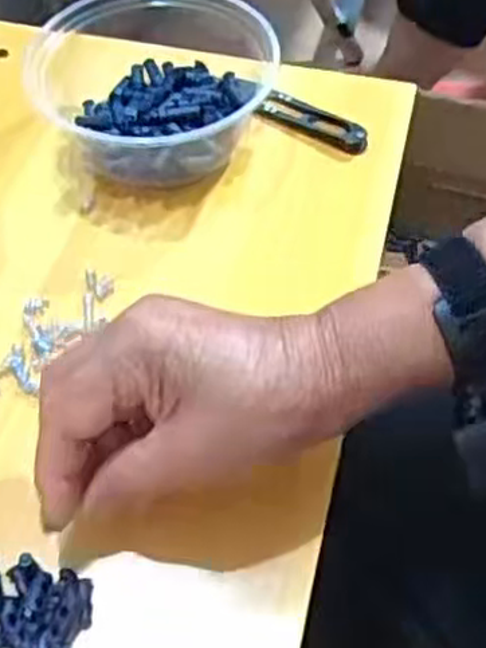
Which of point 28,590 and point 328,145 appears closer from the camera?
point 28,590

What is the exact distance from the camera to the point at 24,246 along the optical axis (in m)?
0.460

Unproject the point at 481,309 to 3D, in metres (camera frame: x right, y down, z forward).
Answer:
(0.089, -0.006, 0.331)

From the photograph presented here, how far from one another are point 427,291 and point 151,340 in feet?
0.348

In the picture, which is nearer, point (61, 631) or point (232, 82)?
point (61, 631)

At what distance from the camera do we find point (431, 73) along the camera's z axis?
1002 millimetres

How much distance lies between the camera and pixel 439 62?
1000 millimetres

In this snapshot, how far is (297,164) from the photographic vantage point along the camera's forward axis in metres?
0.502

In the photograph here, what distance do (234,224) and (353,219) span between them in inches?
2.63

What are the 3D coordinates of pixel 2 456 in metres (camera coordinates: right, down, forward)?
(-0.104, 0.056, 0.405)

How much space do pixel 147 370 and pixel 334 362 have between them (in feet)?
0.228

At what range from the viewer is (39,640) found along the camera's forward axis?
1.168ft

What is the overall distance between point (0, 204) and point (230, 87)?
142mm

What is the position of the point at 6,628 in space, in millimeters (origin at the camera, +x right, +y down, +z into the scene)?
(-87, 111, 356)

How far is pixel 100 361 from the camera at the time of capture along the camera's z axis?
13.29 inches

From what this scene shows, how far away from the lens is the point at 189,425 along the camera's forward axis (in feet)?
1.112

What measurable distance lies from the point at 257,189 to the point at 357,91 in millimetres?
93

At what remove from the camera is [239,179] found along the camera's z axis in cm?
50.0

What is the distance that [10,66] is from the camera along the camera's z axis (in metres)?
0.548

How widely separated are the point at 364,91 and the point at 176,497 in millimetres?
284
